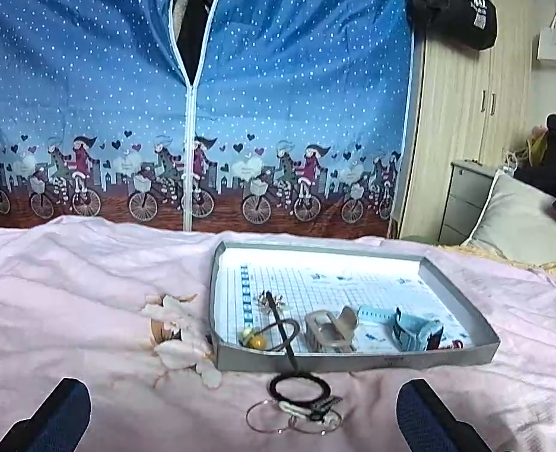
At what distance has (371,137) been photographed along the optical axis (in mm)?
1216

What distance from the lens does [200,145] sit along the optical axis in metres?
1.083

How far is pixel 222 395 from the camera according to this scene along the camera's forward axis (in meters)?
0.292

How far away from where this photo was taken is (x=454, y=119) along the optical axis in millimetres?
1332

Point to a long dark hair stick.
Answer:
(284, 326)

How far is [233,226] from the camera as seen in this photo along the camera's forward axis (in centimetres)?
120.1

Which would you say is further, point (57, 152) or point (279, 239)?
point (57, 152)

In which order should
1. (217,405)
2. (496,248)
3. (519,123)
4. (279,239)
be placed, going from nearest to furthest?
1. (217,405)
2. (279,239)
3. (496,248)
4. (519,123)

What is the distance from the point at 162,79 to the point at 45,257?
2.478ft

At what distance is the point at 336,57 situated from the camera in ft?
3.582

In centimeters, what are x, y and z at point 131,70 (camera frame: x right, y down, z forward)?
(-42.6, -48.7, 97.5)

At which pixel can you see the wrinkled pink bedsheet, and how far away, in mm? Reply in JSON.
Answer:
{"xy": [2, 327], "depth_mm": 283}

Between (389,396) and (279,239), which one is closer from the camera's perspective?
(389,396)

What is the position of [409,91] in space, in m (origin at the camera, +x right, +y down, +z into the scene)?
(0.494, -0.514, 1.241)

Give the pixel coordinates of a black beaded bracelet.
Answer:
[298,387]

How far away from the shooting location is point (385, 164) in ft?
4.245

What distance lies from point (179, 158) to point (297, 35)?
1.831 feet

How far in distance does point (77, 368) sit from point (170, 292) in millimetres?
183

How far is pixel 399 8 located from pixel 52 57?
46.38 inches

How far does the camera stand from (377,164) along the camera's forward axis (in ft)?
4.172
